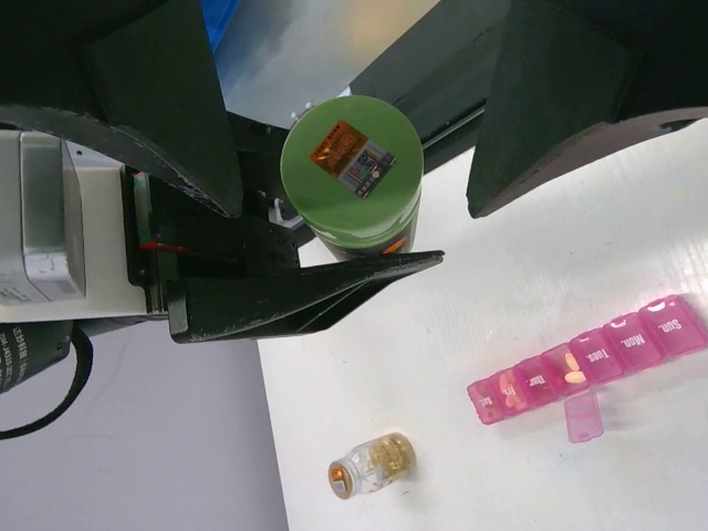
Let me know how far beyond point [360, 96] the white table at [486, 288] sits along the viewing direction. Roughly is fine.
around 11 inches

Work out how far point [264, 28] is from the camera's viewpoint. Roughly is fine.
around 29 inches

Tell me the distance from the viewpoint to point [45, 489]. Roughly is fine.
around 22 inches

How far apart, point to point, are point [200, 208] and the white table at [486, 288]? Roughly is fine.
around 13 inches

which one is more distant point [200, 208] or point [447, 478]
point [447, 478]

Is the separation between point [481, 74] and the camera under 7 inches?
no

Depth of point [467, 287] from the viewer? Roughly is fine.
around 18 inches

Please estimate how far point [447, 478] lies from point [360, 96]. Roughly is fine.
around 17 inches

